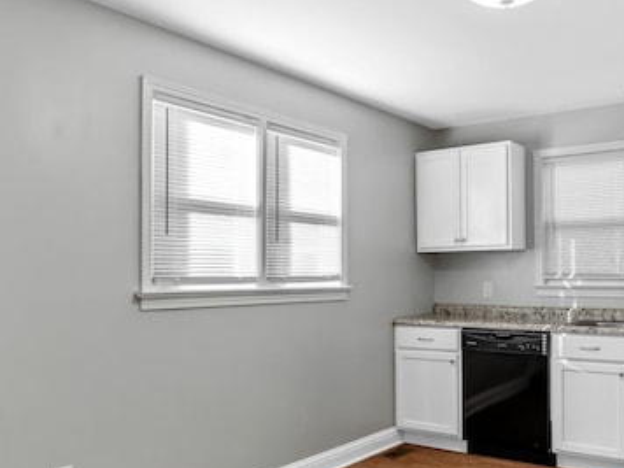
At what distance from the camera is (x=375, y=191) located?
4686 millimetres

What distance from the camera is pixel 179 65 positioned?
3.33 meters

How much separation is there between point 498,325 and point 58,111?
2.92 meters

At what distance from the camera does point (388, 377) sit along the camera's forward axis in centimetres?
467

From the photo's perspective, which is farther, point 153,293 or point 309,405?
point 309,405

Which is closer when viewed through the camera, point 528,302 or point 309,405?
point 309,405

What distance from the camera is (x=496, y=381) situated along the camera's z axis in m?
4.23

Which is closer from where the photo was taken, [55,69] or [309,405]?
[55,69]

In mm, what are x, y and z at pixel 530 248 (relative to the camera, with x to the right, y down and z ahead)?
(1613, 107, 4836)

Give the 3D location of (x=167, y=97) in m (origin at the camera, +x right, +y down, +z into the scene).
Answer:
(-0.68, -0.64, 3.26)

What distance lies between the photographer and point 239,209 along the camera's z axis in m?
3.61

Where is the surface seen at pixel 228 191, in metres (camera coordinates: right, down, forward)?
(-0.43, -0.21, 3.56)

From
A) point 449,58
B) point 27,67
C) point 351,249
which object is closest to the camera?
point 27,67

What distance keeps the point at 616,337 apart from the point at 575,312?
0.66 m

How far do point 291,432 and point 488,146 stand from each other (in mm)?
2408

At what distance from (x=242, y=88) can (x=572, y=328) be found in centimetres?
243

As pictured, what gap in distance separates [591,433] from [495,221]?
5.13ft

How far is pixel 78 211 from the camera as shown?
285 cm

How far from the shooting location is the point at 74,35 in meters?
2.89

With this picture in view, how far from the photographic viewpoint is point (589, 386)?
3925mm

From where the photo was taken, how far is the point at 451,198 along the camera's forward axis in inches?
193

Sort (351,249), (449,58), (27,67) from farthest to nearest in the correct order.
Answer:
(351,249) → (449,58) → (27,67)

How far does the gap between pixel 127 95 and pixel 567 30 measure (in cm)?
209
